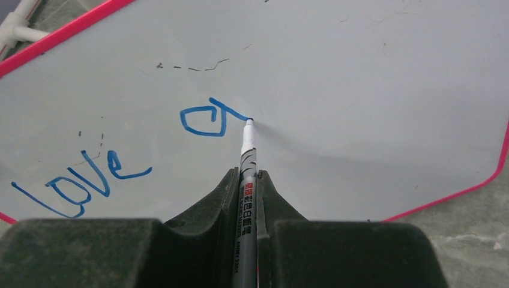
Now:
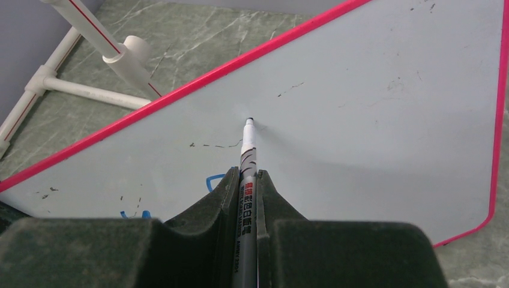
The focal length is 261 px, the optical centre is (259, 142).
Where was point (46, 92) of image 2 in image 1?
[18, 43]
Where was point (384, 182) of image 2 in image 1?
[386, 123]
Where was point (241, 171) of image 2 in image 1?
on the gripper
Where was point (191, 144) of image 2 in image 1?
[156, 64]
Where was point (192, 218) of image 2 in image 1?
on the gripper
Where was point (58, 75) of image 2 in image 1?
[31, 25]
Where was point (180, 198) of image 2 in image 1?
[149, 135]
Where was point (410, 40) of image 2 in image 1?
out of view
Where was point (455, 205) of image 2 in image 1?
[463, 155]
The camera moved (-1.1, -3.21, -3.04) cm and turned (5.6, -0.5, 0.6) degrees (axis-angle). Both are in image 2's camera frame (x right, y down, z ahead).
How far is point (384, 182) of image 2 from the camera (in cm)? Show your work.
In image 1: (386, 123)
Lens distortion: small
Corrected for the turn = (386, 123) rotated by (-5.6, 0.5, -0.6) degrees = (388, 147)
Parallax in y = 147 - 182 = -35 px
Pixels from centre = 147 - 142 = 5 px
Depth = (focal length * move down - pixels from centre * move ahead) / parallax = (261 * (-3.21) - 5 * (-3.04)) / (-35) = (-837.81 - (-15.2)) / (-35) = -822.61 / (-35) = 23.5 cm
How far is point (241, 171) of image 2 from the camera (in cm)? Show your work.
In image 1: it moves with the camera, so can't triangulate
Depth by eye: about 13.8 cm
